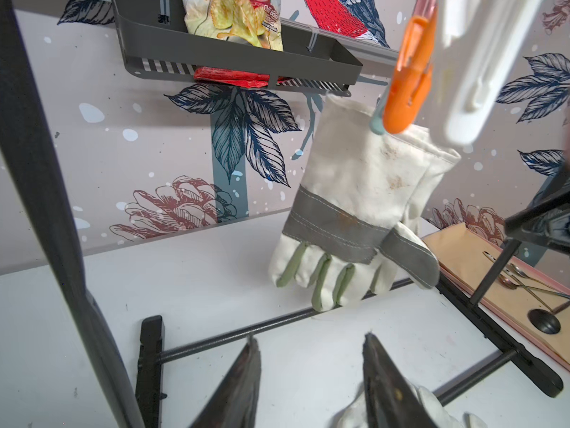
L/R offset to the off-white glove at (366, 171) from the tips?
It's 5.7 centimetres right.

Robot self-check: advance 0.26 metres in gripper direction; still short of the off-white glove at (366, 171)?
No

